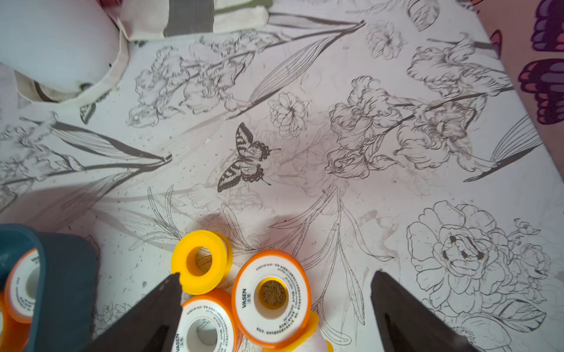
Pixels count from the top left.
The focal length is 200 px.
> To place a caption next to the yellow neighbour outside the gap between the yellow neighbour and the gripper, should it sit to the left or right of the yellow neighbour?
left
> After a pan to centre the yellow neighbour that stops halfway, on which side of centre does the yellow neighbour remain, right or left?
left
